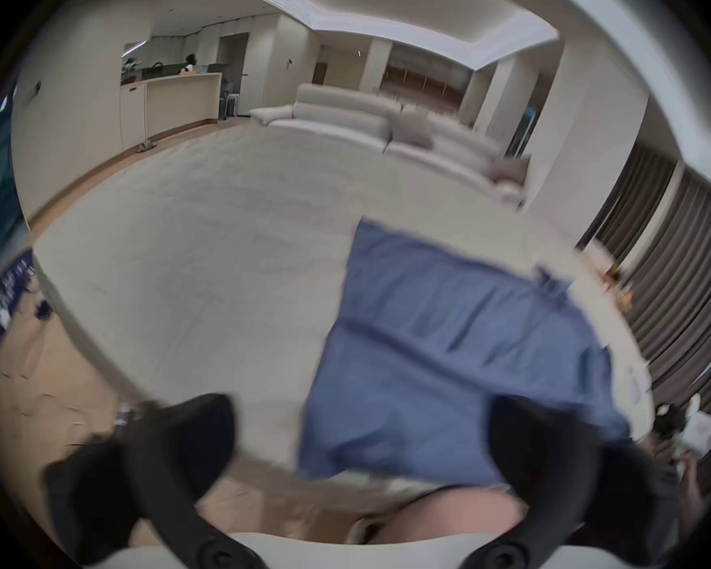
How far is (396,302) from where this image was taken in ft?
0.950

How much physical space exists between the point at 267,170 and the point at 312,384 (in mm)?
496

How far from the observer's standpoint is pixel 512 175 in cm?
164.4

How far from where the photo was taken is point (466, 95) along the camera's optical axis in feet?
12.381

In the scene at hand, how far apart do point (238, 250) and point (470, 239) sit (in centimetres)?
47.2

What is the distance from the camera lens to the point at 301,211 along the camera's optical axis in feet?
1.257

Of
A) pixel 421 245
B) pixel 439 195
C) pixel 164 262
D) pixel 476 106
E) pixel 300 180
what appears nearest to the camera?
pixel 164 262

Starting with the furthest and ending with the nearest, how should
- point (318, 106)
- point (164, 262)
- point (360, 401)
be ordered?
1. point (318, 106)
2. point (164, 262)
3. point (360, 401)

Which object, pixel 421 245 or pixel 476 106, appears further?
pixel 476 106

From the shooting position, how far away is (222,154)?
0.529 meters

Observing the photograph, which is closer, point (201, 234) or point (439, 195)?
point (201, 234)

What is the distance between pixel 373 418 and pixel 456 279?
0.844ft

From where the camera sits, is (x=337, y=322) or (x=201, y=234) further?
(x=201, y=234)

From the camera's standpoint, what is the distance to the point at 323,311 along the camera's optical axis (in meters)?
0.256

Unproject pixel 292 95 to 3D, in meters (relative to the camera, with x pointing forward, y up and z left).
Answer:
(4.132, 4.489, 1.546)

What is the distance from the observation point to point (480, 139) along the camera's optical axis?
190.0 centimetres

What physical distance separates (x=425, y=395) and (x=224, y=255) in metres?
0.294

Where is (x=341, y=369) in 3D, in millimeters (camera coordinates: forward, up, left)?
(210, -81, 14)

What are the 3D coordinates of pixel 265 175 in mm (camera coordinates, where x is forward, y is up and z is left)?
(462, 247, 206)

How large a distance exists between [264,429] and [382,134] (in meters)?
2.513

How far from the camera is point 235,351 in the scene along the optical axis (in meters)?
0.197

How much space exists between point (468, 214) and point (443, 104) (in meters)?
5.669

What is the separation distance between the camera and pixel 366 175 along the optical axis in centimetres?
59.8
